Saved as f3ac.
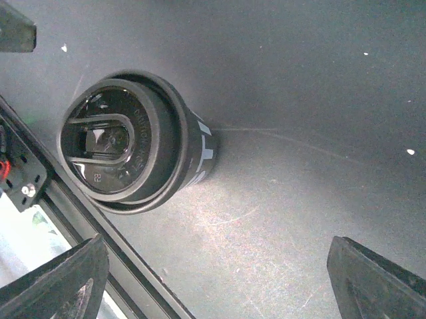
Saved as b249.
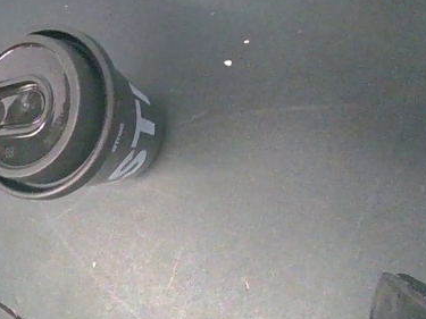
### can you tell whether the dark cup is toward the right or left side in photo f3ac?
Left

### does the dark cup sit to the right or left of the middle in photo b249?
Left

